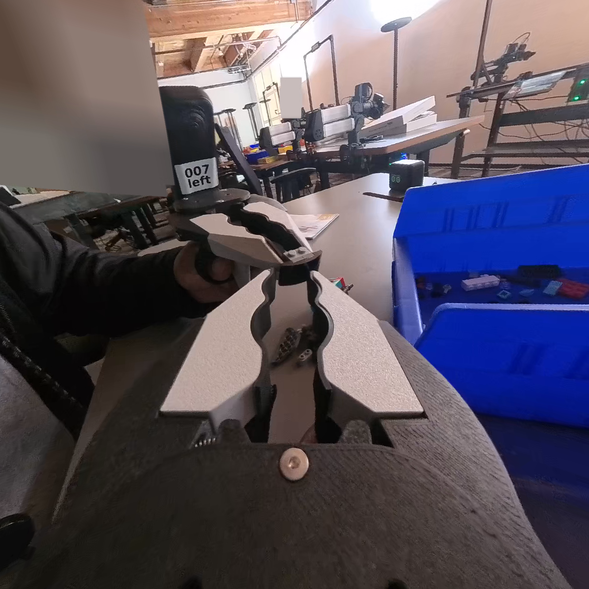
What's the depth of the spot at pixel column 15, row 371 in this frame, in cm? 23.2
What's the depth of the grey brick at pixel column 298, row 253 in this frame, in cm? 15.2
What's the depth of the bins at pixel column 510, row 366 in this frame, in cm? 12.8
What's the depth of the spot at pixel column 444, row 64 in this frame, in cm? 320.8
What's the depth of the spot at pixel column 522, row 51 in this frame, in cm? 220.0
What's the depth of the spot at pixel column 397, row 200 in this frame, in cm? 56.0
